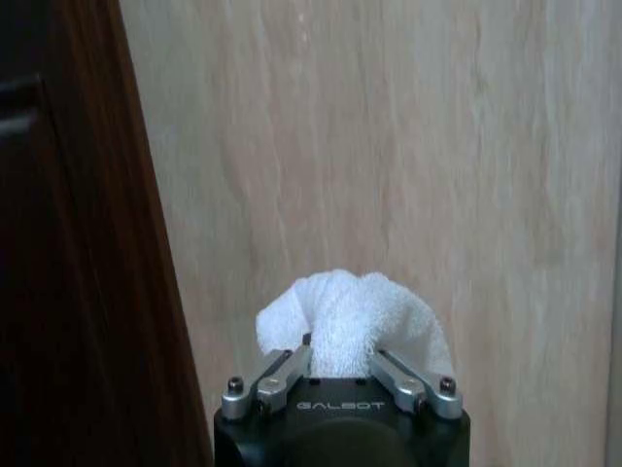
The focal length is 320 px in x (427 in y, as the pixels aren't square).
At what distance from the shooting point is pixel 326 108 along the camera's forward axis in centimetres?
40.5

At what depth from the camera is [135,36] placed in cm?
38.7

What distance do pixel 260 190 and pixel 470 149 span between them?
0.280 meters

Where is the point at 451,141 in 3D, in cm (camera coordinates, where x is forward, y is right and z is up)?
(41.2, 18.2, 9.7)

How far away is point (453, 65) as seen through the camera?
0.394 m

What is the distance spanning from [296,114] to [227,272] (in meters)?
0.187

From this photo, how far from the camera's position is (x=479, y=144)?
41.2cm

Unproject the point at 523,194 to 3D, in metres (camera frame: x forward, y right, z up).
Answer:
(0.423, 0.285, 0.047)

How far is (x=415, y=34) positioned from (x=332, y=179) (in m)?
0.167

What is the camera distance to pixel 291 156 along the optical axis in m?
0.416

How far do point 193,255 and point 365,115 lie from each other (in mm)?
272

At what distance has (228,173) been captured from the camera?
0.420 m

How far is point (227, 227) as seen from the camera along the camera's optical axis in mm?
432

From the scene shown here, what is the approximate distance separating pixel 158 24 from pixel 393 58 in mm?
292

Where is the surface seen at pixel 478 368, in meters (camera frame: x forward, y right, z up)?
(0.465, 0.246, -0.141)

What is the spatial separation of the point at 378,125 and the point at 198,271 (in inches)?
11.25

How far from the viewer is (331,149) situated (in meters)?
0.415

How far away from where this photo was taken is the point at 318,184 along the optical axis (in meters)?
0.423
